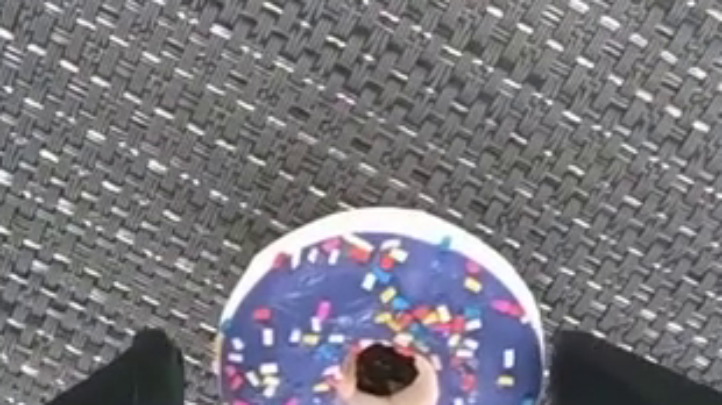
Q: In this picture, how far from the camera is pixel 550,373? Tell me briefly.
A: Maybe 4.3 in.
Q: I'm wondering how far the mini donut seen at 383,368 is from pixel 541,33. Tell me briefly.
A: Just about 2.2 in.
Q: distance camera pixel 448,354
Tell me briefly.
A: That's 4.3 in.
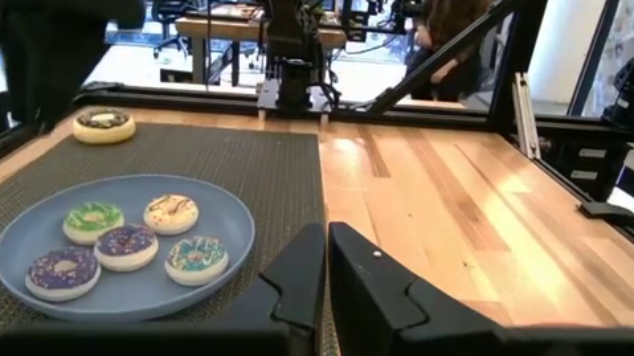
Q: In this picture, how far from the camera is pixel 105,248? Tell me briefly.
A: Maybe 13.5 in.
Q: I'm wondering how far pixel 37,31 is from pixel 354,150. Tell me briefly.
A: Just about 19.8 in.
Q: distance camera pixel 37,31
Tell me briefly.
A: That's 9.3 in.
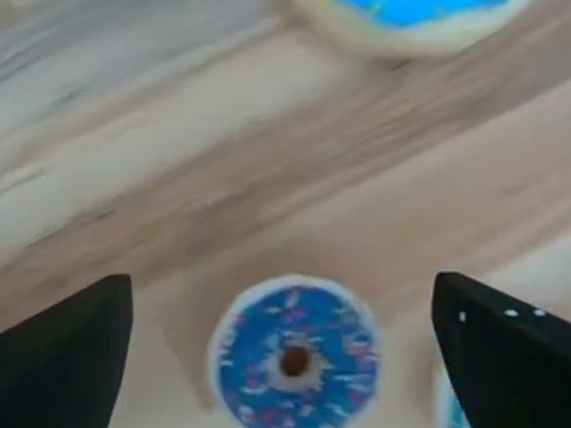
Q: In this picture, how far from the camera is pixel 320,49? Tell me briefly.
A: Maybe 6.4 in.
Q: I'm wondering how far the wooden table seen at 32,165 is from pixel 320,49. Tell me briefly.
A: Just about 3.6 in.
Q: distance camera pixel 410,381
Tell me briefly.
A: That's 7.2 in.
